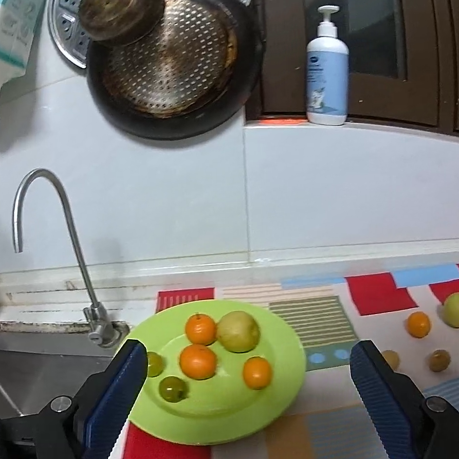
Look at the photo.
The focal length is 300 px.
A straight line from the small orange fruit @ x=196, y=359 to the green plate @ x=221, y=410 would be 5.9 centimetres long.
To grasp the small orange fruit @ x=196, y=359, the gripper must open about 3.9 centimetres.
